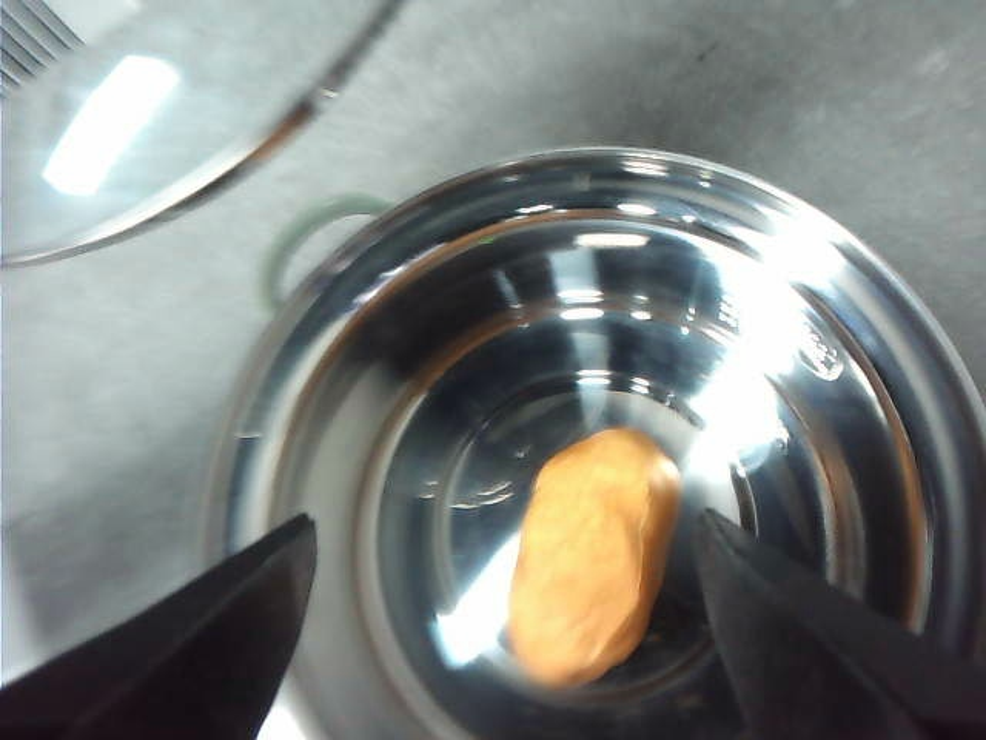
How far should the jaws open to grab the potato near column 596, row 528?
Answer:
4.9 centimetres
Work out how long the potato near column 596, row 528 is.
Answer:
8.8 centimetres
what depth is the potato near column 596, row 528 at
Answer:
23.3 centimetres
